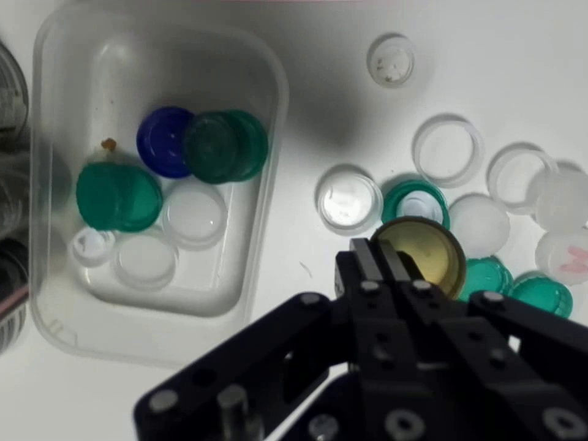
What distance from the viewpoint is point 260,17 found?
0.765 feet

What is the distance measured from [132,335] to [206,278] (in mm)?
67

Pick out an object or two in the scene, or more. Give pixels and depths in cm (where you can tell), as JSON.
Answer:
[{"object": "round brown-gold lid", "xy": [435, 254], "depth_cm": 17.4}, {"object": "clear plastic tub", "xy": [112, 79]}]

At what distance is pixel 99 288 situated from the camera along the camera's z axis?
273mm

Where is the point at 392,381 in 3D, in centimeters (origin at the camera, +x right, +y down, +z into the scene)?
(1.9, 3.1, 8.0)

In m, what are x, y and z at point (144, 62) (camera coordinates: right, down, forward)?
(-0.085, -0.090, 0.237)

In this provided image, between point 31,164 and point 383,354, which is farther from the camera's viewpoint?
point 31,164

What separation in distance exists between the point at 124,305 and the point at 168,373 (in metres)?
0.060

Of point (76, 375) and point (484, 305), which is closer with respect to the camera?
point (484, 305)

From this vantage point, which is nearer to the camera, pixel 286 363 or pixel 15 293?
pixel 286 363

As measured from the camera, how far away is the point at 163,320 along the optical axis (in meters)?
0.282

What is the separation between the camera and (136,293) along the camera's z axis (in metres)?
0.276

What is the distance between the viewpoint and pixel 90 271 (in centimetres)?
27.0

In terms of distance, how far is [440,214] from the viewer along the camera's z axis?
0.835 ft

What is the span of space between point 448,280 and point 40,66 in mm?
243

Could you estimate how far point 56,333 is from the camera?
0.927 feet

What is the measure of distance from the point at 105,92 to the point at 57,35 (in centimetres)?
3.8

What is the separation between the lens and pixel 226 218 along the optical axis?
26.1 cm
